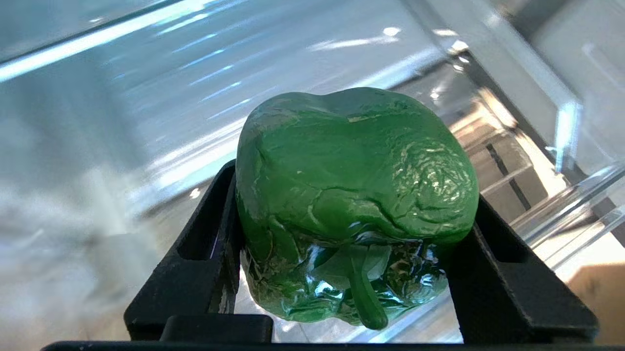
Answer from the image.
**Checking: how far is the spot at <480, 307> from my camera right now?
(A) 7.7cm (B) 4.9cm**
A

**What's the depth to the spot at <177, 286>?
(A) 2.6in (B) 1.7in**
A

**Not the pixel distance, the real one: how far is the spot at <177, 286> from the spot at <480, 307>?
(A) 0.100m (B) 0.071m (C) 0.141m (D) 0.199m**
B

